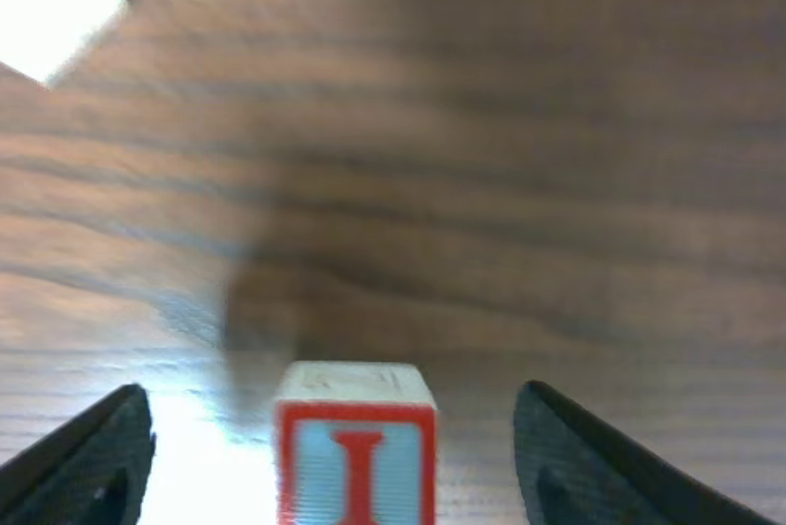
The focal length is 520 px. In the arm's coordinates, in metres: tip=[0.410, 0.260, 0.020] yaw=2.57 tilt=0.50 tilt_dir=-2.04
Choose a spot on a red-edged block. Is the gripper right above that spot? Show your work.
Red-edged block: pixel (356, 407)
Going straight down, the gripper lands at: (324, 425)
Gap right in the image ≈ 0.006 m
Gap up in the image ≈ 0.004 m
Image right, in the arm's axes = (cos(yaw), sin(yaw)) = (cos(2.57), sin(2.57)) = (-0.841, 0.541)
Image up, in the arm's axes = (-sin(yaw), cos(yaw)) = (-0.541, -0.841)
Move = gap right × image right + gap up × image up = 0.006 × (-0.841, 0.541) + 0.004 × (-0.541, -0.841) = (-0.007, 0.000) m
New position = tip + move = (0.410, 0.260) + (-0.007, 0.000) = (0.403, 0.260) m
Length of the move = √((-0.007)² + 0.000²) = 0.007 m
Lined up (within 0.02 m)? 0.007 < 0.02, so yes
